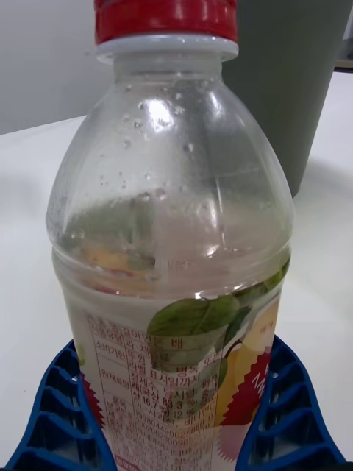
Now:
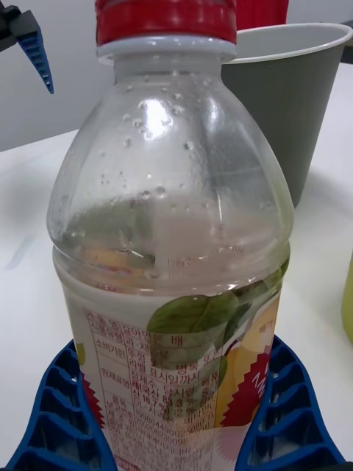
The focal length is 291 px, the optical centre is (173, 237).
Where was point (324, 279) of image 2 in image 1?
out of view
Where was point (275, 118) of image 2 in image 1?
[282, 54]
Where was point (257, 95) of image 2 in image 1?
[261, 12]
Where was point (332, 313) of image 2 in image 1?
out of view
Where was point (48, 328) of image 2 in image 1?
out of view
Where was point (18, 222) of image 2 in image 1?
out of view
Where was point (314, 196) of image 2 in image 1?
[316, 183]
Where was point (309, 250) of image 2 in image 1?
[326, 241]
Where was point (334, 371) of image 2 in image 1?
out of view
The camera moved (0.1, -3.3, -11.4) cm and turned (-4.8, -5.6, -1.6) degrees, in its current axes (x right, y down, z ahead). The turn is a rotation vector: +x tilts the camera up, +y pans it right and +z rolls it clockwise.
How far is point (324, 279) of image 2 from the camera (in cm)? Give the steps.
In image 1: out of view, so can't triangulate
Estimated depth ≈ 35.3 cm
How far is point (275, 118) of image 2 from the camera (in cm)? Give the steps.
In image 1: (282, 54)
Lens distortion: too large to triangulate
Estimated depth ≈ 32.6 cm
